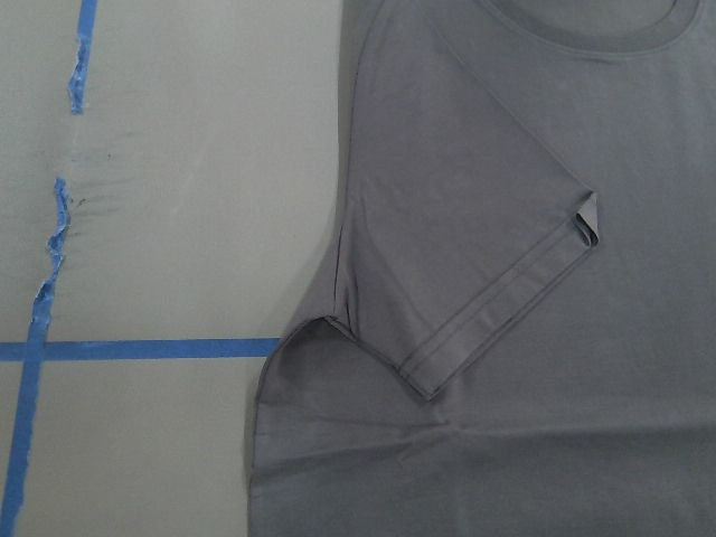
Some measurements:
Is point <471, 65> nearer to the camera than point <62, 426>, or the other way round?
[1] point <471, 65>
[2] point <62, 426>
[2]
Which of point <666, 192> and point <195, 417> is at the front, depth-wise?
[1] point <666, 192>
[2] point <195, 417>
[2]
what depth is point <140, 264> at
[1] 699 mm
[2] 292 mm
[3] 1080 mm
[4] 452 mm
[2]
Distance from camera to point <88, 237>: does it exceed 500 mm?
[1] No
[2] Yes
[1]
